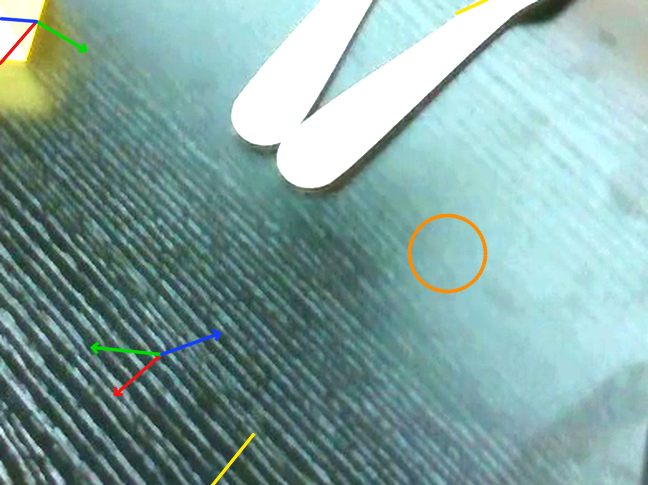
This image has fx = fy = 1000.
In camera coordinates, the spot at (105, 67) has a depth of 348mm.
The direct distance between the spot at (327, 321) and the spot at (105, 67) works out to 121mm.
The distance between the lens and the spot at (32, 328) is 310mm.
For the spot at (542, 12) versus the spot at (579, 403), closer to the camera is the spot at (579, 403).
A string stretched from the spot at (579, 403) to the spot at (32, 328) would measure 167mm.
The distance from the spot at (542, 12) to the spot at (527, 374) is 135mm.
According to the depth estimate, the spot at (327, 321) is 311mm from the camera.
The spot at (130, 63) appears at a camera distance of 349mm.
